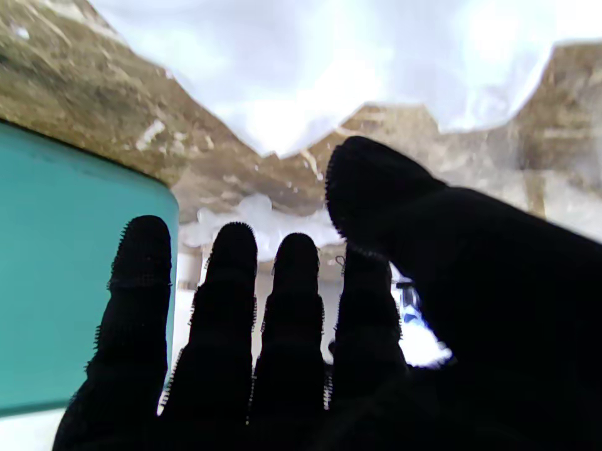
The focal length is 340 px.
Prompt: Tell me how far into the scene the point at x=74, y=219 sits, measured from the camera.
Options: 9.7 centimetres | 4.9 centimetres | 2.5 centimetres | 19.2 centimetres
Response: 19.2 centimetres

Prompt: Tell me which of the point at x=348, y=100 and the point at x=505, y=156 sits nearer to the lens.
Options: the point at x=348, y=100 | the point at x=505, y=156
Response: the point at x=348, y=100

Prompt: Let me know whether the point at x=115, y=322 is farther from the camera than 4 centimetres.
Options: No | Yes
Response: Yes

